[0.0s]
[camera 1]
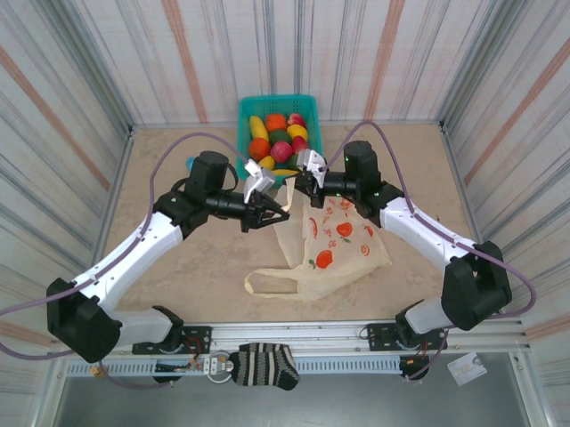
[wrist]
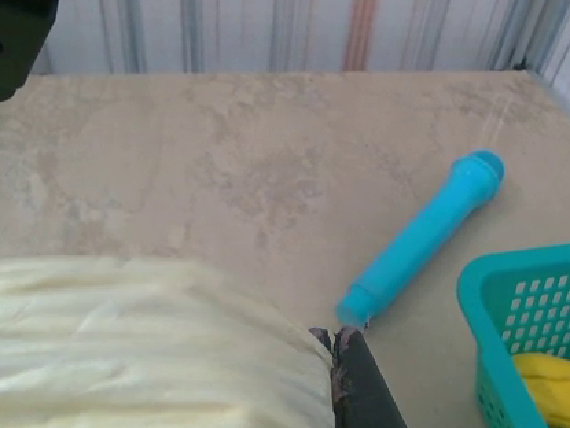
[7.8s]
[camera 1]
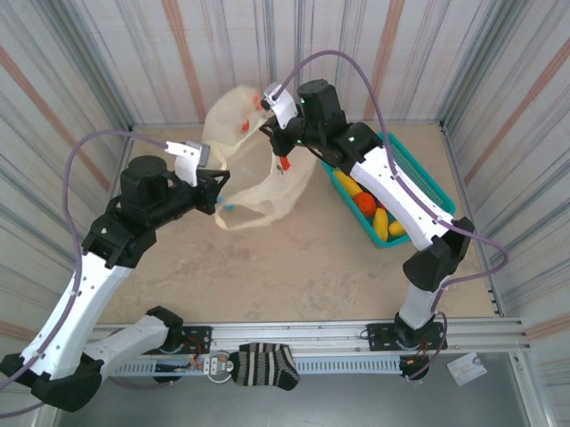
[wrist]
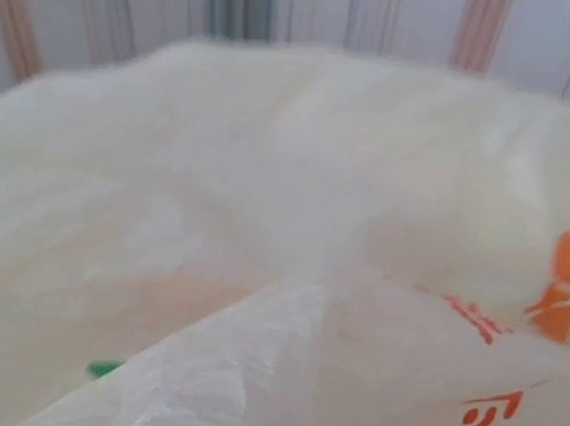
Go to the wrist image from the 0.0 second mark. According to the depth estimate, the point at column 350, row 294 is 40 centimetres from the camera.
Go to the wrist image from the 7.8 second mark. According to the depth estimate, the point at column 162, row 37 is 74 centimetres from the camera.
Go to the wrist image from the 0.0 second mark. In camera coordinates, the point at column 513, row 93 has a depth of 68 centimetres.
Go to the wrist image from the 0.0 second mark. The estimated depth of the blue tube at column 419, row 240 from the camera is 44 centimetres.
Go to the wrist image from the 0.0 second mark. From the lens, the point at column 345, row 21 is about 71 centimetres away.
